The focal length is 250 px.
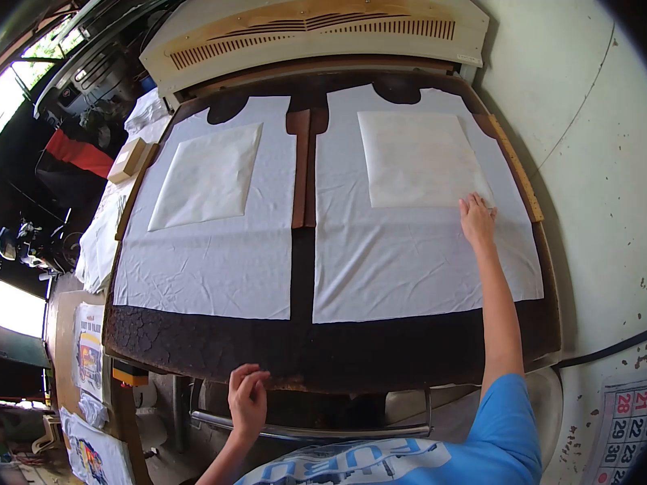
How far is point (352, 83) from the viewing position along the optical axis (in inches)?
29.44

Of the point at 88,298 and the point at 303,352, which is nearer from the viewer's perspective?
the point at 303,352

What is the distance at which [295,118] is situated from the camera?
685mm

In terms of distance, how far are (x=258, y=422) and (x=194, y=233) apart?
45.5 cm

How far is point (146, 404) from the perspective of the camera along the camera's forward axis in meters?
1.165

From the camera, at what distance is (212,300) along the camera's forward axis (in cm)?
49.1

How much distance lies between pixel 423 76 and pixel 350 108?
0.395 metres

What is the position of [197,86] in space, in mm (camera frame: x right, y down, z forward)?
(-584, -754, 902)

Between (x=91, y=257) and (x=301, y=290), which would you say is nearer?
(x=301, y=290)

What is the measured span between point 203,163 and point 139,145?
946 millimetres

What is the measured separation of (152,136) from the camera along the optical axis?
1171 millimetres

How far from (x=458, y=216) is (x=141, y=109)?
6.590 ft

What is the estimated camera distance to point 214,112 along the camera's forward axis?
2.561 feet

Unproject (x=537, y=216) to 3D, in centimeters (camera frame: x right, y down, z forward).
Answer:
(57.4, -8.0, 47.8)

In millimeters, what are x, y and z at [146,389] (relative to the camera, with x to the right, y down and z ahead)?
(-1223, 1001, 1164)

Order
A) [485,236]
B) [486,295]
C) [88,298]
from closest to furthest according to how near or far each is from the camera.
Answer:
[486,295] < [485,236] < [88,298]

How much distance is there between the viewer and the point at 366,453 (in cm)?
23.0

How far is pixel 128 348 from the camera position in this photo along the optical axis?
456 mm

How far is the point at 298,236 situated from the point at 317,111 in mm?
419

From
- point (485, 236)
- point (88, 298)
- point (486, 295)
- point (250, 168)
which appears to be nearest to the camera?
point (486, 295)

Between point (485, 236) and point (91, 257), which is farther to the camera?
point (91, 257)

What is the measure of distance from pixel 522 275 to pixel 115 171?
74.13 inches

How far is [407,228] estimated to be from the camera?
1.684 feet
